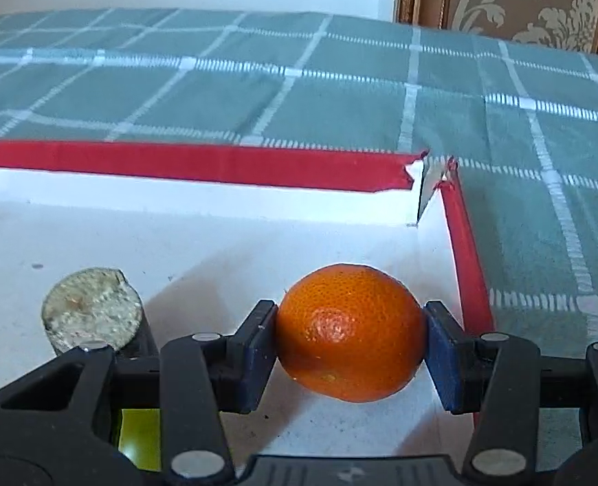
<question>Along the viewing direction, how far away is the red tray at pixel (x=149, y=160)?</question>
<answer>22.9 centimetres</answer>
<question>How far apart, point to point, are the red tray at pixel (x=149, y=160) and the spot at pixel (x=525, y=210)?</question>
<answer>18.9 centimetres</answer>
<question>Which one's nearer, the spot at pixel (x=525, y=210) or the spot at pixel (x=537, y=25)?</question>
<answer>The spot at pixel (x=525, y=210)</answer>
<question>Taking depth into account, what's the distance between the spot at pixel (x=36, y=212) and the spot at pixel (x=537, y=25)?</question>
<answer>76.1 centimetres</answer>
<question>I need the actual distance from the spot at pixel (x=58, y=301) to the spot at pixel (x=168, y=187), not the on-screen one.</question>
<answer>9.2 centimetres</answer>
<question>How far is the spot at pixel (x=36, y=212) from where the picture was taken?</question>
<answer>23.7 centimetres</answer>
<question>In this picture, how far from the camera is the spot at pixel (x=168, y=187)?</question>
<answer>23.2 centimetres</answer>
